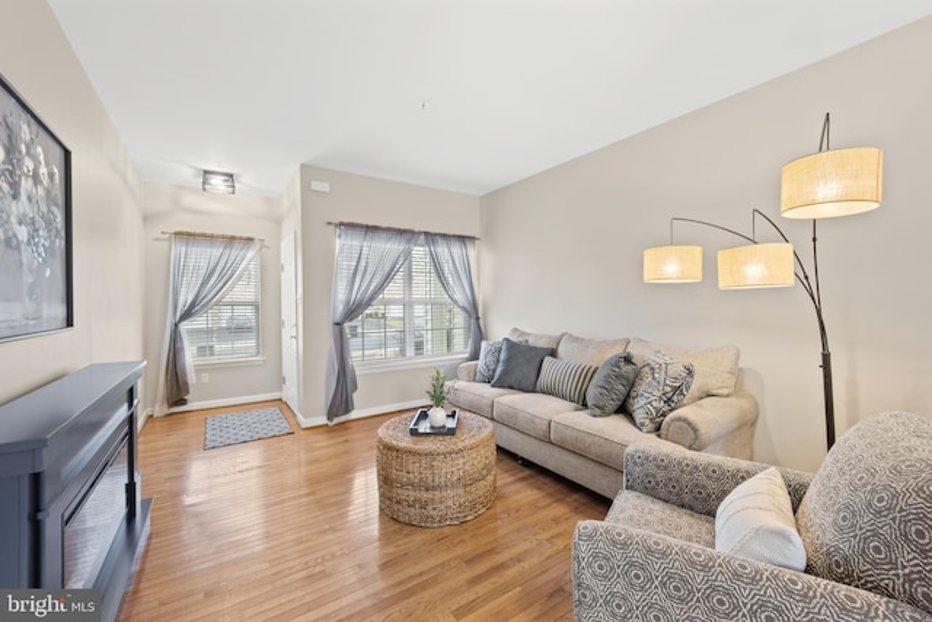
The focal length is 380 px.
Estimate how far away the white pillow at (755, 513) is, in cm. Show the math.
Endpoints: (770, 467), (770, 565)
True size ~ 27.8 cm
Size in the image = 565 - 467 = 98 px
Distance from the camera = focal length * true size / size in the image = 380 * 27.8 / 98 = 107.8 cm
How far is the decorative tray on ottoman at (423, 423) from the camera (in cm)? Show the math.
Endpoints: (410, 422), (458, 422)
True size ~ 31.4 cm
Size in the image = 458 - 410 = 48 px
Distance from the camera = focal length * true size / size in the image = 380 * 31.4 / 48 = 248.6 cm
